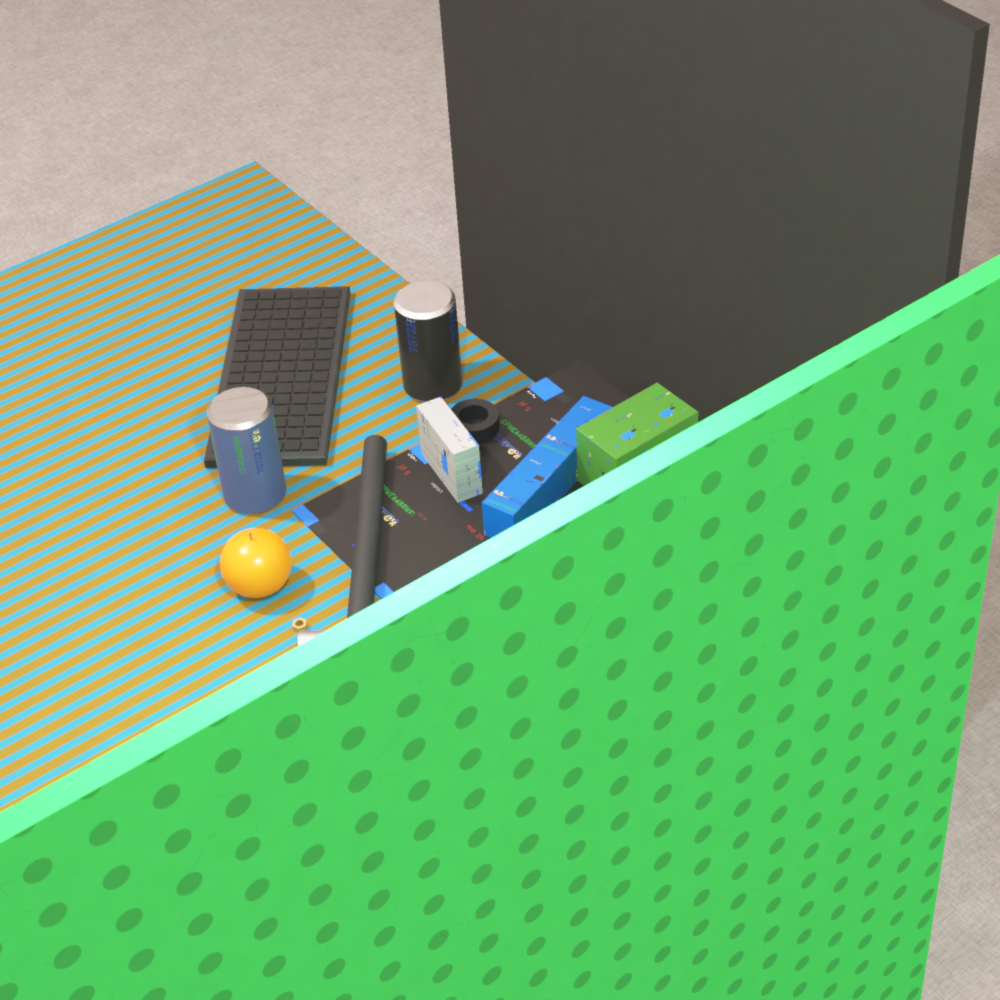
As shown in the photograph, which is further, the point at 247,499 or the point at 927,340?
the point at 247,499

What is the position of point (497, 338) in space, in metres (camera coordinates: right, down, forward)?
(-0.004, -0.235, 2.927)

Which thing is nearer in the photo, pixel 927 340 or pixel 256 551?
pixel 927 340

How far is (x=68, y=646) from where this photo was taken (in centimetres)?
195.0

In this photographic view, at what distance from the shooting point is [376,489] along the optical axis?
2.058 m

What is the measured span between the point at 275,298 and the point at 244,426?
368 mm

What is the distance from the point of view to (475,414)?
7.096 feet

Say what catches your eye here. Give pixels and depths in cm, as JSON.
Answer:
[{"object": "box", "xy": [540, 473], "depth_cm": 202.6}]

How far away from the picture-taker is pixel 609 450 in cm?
200.6

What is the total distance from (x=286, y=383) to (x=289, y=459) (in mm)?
121

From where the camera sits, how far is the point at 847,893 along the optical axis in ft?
6.185

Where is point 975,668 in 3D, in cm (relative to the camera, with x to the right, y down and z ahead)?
(67.0, 23.7, 283.0)

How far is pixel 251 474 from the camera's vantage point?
203.4 cm

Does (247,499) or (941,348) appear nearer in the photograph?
(941,348)

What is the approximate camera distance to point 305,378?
2208 mm

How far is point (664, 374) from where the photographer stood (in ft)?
8.489

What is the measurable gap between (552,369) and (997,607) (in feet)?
2.416

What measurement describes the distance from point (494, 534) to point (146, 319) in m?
0.566
